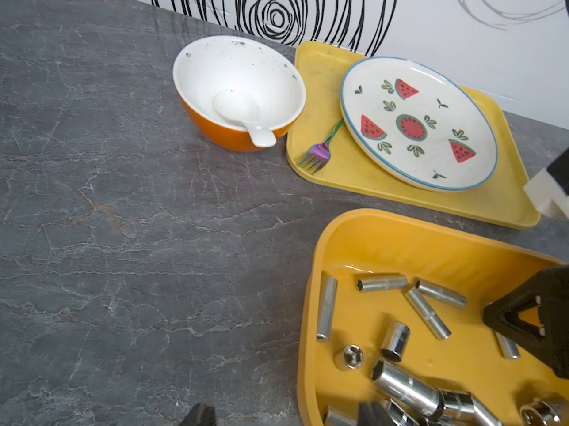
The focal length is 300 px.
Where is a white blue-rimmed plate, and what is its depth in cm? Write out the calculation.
Pixel: (417, 123)
Endpoints: (346, 74), (490, 176)
Span in the image = sqrt((490 - 346)^2 + (176 - 74)^2) = 176 px
True span: about 20.4 cm
Distance = focal length * true span / span in the image = 300 * 20.4 / 176 = 34.8 cm
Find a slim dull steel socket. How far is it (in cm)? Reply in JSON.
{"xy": [419, 303], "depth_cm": 25.8}
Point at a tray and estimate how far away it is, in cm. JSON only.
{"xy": [496, 202], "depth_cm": 35.0}
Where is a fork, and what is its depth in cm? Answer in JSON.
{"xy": [316, 158], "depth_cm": 30.8}
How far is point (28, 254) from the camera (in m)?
0.216
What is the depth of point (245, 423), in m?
0.200
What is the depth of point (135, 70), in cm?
32.0
